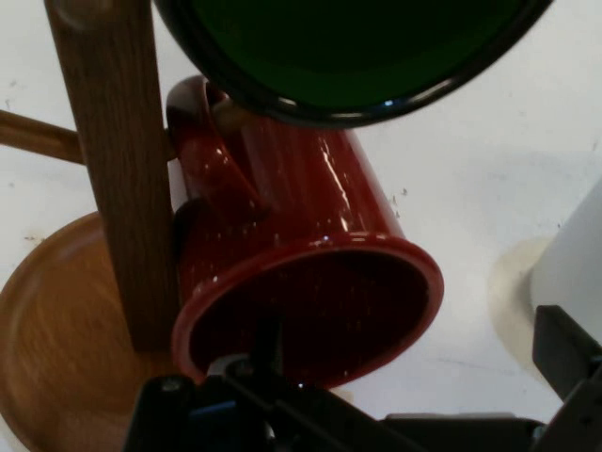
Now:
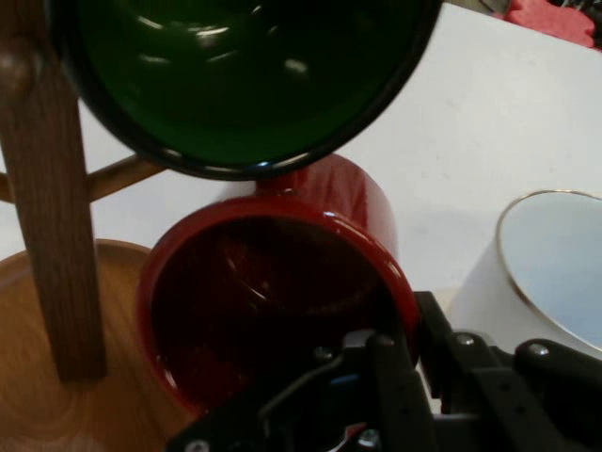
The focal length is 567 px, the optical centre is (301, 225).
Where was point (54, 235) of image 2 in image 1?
[129, 200]
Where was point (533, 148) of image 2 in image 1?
out of view
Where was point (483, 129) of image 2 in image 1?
[561, 61]
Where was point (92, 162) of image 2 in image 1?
hidden
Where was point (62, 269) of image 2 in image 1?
[138, 237]
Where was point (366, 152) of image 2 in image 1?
hidden
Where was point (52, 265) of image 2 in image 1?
[127, 232]
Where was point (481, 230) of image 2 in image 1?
[568, 173]
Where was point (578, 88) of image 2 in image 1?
out of view
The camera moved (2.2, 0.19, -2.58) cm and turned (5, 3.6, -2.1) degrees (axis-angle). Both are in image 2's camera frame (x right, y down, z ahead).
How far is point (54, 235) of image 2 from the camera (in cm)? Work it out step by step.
Same point in image 1: (129, 200)
Lens distortion: small
With the camera's turn undone = (129, 200) rotated by (-5, -3.6, 2.1) degrees = (90, 242)
Parallax in x = 90 - 54 = 36 px
Pixels from centre = 90 - 301 = -211 px
Depth = (focal length * move right - pixels from centre * move ahead) / parallax = (567 * 2.2 - (-211) * (-2.58)) / 36 = (1247.4 - 544.38) / 36 = 703.02 / 36 = 19.5 cm
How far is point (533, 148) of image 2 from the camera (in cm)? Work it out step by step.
Same point in image 1: out of view, so can't triangulate
Depth ≈ 50.7 cm
